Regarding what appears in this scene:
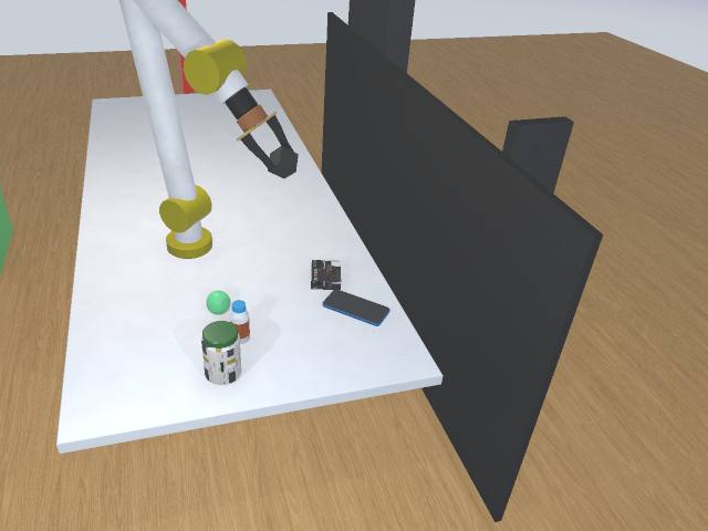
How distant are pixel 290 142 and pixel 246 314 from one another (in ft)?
3.620

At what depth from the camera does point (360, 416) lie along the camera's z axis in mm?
1985

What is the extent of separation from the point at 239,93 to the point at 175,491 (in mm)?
1134

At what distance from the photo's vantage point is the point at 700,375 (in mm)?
2270

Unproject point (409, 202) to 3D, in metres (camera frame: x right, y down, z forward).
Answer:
(0.184, -0.206, 2.006)

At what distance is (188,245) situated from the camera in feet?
5.142

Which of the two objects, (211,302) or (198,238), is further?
(198,238)

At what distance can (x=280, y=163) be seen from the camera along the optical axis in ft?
4.292

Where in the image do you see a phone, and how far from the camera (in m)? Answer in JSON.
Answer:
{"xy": [356, 308], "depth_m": 1.442}

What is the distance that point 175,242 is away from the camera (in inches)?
61.87

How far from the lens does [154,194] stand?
1.851m

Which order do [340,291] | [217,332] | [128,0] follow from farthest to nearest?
1. [340,291]
2. [128,0]
3. [217,332]

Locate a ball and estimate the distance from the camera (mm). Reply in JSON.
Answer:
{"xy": [218, 302], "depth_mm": 1363}

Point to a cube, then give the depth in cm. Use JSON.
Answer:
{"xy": [283, 162], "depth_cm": 131.5}

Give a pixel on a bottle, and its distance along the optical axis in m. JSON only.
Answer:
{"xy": [240, 320], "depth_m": 1.284}

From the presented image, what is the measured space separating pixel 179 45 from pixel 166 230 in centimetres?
58.6

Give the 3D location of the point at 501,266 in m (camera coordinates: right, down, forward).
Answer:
(0.362, 0.001, 1.506)

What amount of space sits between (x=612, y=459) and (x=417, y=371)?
3.250 ft

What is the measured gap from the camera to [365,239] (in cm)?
249.7

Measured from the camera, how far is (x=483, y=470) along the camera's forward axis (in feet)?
5.689

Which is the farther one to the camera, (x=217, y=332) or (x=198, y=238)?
(x=198, y=238)
